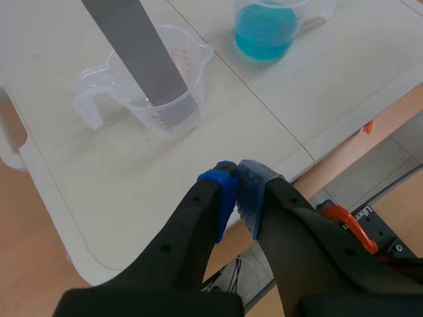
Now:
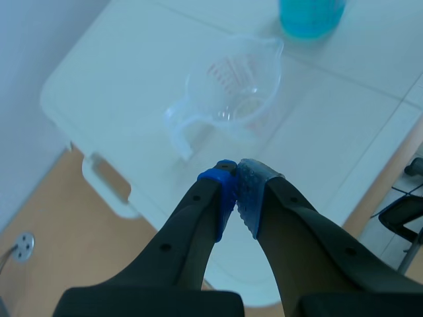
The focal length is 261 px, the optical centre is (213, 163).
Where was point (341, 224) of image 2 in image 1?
hidden
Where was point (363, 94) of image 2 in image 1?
[275, 129]
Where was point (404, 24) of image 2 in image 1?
[330, 82]
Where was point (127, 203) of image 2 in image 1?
[17, 152]
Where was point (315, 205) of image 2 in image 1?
hidden
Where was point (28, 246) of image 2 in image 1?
out of view
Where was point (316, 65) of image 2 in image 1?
[248, 87]
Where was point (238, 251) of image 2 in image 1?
[109, 235]
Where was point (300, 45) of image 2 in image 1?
[243, 63]
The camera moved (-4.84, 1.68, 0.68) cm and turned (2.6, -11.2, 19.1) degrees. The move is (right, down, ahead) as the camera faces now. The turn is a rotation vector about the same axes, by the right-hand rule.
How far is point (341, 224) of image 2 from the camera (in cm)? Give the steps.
Same point in image 1: hidden, so can't triangulate
Depth ~ 25.2 cm
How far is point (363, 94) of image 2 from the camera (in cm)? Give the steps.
Same point in image 1: (275, 129)
Lens distortion: small
Without the rotation = (275, 129) rotated by (-2.6, 11.2, -19.1) degrees = (317, 111)
Parallax in x = 317 - 363 = -46 px
Pixels from centre = 317 - 213 = 104 px
Depth = (focal length * move right - pixels from centre * move ahead) / parallax = (261 * (-4.84) - 104 * 0.68) / (-46) = (-1263.24 - 70.72) / (-46) = -1333.96 / (-46) = 29.0 cm
